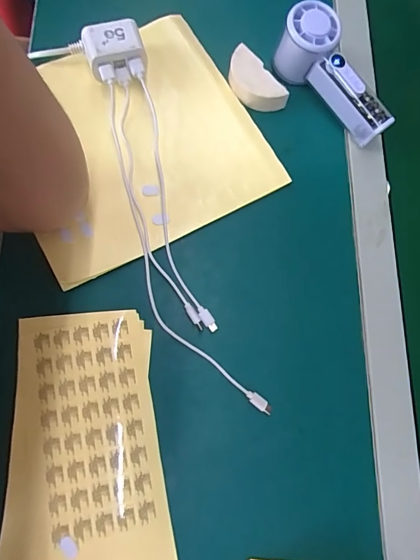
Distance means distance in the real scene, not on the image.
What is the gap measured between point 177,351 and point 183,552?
16.4cm

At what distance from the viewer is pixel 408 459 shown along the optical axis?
359 millimetres

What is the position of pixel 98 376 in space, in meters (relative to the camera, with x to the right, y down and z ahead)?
(-0.097, 0.084, 0.324)

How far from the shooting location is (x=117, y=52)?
37.2 cm

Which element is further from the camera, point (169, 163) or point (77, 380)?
point (169, 163)

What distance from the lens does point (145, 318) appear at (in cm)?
34.5

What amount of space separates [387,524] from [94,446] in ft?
0.91

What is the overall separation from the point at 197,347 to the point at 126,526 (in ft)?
0.50

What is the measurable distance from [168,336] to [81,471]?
13.1 centimetres

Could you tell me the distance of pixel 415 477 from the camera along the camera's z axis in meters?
0.35

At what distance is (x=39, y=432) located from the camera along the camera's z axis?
0.31 metres

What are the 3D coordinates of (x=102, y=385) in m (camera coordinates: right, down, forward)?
(-0.093, 0.092, 0.323)

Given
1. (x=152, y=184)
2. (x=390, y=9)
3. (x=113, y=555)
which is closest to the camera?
(x=113, y=555)

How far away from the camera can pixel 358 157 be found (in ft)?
1.37

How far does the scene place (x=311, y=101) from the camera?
16.77 inches

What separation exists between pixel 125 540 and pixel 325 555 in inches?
6.68

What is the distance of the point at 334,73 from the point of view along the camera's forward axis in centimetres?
38.2

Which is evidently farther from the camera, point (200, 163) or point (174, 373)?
point (200, 163)

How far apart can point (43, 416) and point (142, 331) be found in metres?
0.11

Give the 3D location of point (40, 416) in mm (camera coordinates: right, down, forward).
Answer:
(-142, 115, 312)

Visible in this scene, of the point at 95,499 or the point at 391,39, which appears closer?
the point at 95,499

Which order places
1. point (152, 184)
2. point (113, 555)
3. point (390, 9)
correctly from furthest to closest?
point (390, 9) → point (152, 184) → point (113, 555)

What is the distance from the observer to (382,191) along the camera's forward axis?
0.41 m
